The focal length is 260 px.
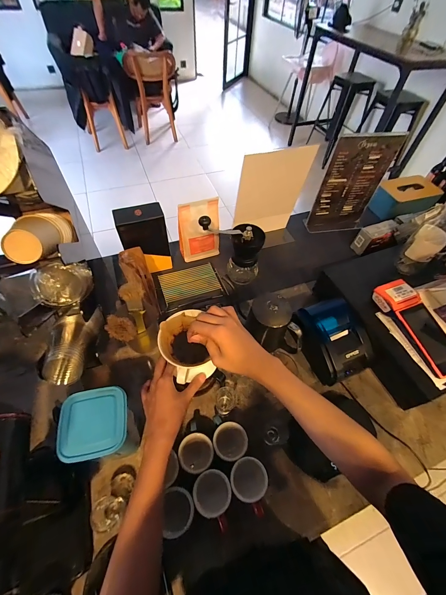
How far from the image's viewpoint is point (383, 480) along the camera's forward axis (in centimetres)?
33.9

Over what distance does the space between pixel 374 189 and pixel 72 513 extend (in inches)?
43.49

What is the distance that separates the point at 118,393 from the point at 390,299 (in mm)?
577

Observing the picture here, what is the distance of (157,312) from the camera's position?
2.227 feet

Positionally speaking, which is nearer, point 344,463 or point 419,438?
point 344,463

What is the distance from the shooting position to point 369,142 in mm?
710

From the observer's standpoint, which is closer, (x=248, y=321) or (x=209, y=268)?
(x=248, y=321)

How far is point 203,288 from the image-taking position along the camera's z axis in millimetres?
697

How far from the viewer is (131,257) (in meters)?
0.642

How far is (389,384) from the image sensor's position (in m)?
0.589

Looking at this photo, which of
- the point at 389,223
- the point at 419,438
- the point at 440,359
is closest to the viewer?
the point at 419,438

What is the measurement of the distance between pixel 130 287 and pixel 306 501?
1.721ft

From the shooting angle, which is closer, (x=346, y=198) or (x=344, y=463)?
(x=344, y=463)

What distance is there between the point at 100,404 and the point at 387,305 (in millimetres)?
601

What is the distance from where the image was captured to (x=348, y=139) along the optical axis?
0.706m

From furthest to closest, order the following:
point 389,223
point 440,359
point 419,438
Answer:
point 389,223, point 440,359, point 419,438

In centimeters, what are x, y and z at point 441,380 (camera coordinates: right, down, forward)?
(42.9, 16.2, 50.8)

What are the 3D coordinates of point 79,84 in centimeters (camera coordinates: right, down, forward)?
(-117.5, -174.2, 211.6)

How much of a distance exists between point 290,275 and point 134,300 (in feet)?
1.595

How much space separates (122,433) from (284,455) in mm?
316

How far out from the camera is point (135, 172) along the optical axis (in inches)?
100.95

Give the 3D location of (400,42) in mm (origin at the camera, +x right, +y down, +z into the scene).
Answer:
(1289, -1854, 1883)

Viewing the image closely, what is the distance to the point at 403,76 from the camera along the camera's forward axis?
5.129 feet
